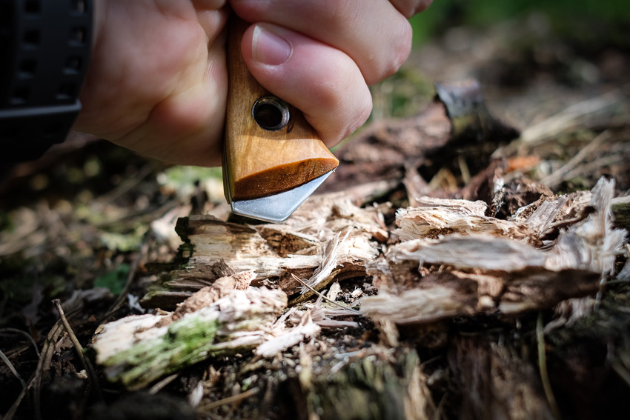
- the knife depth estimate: 16.1 centimetres
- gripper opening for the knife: 3.3 centimetres
